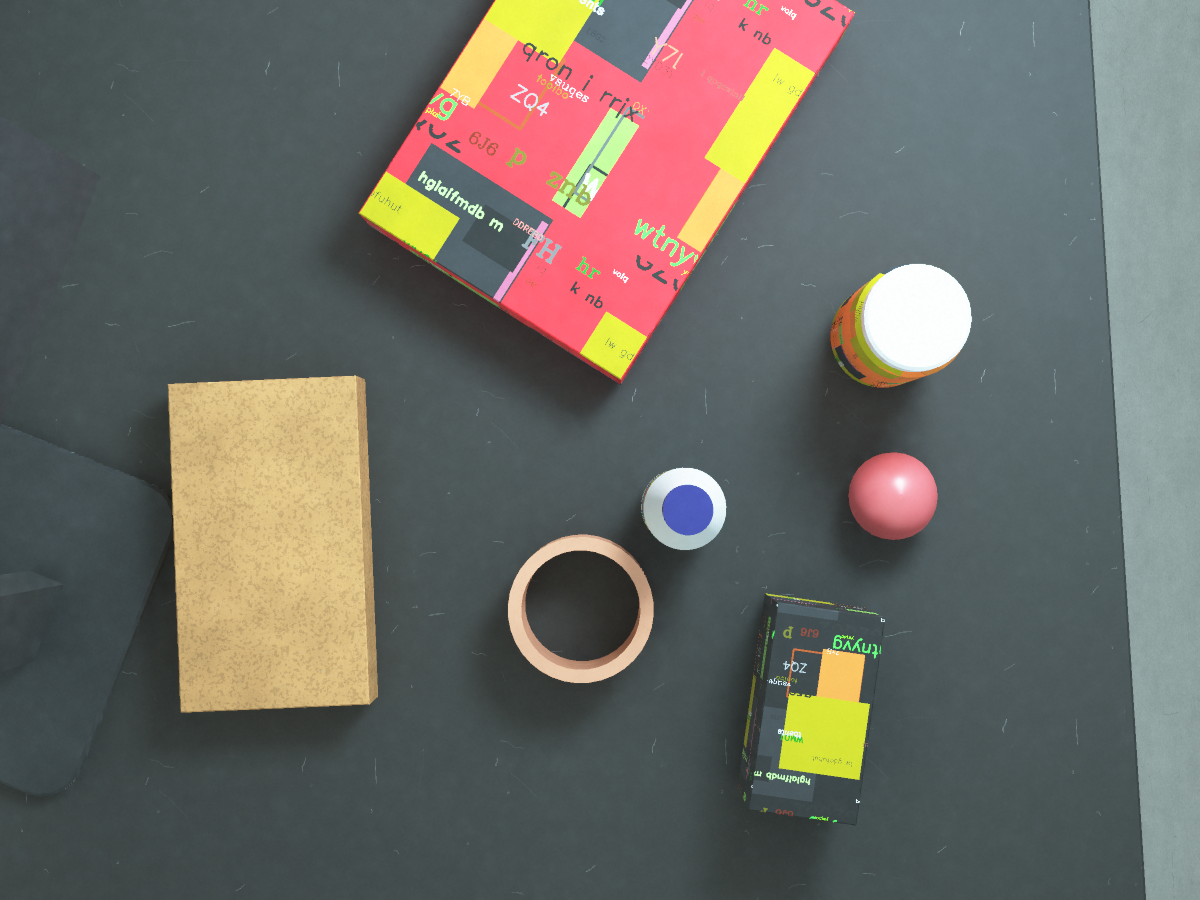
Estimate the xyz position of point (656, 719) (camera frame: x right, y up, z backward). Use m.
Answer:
(0.038, -0.179, -1.043)

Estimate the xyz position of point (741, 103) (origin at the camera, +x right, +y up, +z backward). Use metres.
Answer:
(0.090, 0.221, -0.998)

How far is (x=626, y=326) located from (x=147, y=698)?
15.94 inches

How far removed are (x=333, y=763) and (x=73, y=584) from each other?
20.9cm

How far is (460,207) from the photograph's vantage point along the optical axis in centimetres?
99.8

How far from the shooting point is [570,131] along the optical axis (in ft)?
3.275

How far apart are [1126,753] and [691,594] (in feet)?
1.009

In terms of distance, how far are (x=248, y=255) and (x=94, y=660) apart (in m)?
0.288

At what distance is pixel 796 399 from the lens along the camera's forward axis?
1047 millimetres

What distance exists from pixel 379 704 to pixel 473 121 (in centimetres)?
38.8

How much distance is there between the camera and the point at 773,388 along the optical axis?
1047 mm

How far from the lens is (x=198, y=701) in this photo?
1005 millimetres

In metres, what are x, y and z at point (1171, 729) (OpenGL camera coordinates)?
(0.517, -0.253, -1.417)

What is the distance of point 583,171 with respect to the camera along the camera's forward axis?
998 mm

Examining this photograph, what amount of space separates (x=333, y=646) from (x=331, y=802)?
0.378 ft

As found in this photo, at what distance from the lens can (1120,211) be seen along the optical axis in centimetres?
147.6

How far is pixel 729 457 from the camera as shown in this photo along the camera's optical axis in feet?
3.433

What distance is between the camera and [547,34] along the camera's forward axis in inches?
39.36

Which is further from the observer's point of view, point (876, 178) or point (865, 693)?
point (876, 178)

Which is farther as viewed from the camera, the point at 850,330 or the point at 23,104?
the point at 23,104
